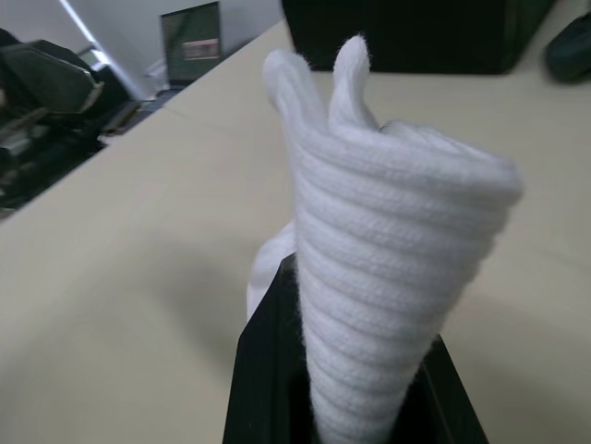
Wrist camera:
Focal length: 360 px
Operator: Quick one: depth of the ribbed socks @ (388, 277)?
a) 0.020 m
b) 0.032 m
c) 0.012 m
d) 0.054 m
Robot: d)
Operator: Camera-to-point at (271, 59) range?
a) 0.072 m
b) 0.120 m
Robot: a)
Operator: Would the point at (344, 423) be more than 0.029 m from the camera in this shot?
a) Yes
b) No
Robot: a)
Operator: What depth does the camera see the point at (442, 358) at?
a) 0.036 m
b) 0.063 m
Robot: b)
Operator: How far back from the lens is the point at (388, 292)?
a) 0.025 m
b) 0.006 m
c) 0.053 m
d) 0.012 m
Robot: c)
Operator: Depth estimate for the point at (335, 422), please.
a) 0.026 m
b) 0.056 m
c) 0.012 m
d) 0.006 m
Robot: b)
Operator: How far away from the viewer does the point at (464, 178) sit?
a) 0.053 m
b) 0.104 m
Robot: a)
